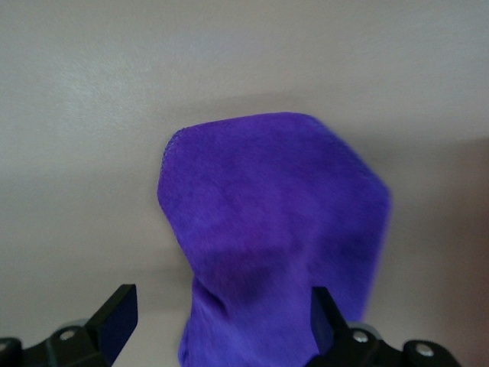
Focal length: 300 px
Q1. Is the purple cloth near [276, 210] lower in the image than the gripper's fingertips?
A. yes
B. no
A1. B

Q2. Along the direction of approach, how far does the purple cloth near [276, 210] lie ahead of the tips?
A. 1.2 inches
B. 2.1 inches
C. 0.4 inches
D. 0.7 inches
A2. A

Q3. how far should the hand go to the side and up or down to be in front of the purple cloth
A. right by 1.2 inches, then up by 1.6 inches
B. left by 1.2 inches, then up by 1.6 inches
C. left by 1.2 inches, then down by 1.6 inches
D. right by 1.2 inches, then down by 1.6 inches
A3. A

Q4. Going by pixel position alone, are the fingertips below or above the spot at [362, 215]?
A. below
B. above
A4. A

